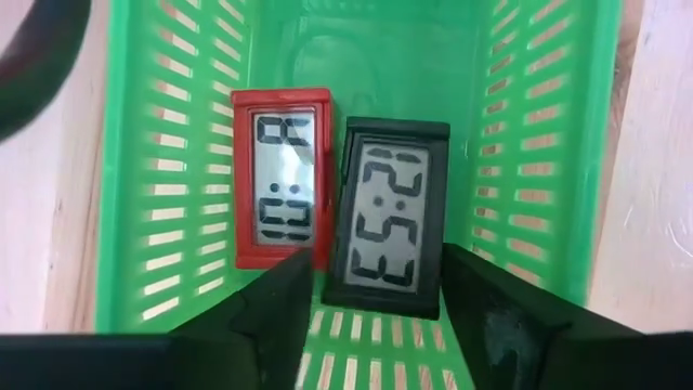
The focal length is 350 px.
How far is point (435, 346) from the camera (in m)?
0.112
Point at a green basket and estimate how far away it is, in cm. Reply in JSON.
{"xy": [494, 66], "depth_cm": 11.8}
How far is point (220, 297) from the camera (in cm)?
12.5
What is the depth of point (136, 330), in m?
0.089
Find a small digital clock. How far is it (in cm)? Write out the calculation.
Pixel: (383, 276)
Endpoints: (380, 310), (405, 121)
Size in pixels = sqrt((405 - 380)^2 + (310 - 121)^2) = 191 px
Physical size ≈ 5.6 cm
Distance from the camera = focal length * physical size / size in pixels = 350 * 5.6 / 191 = 10.3 cm
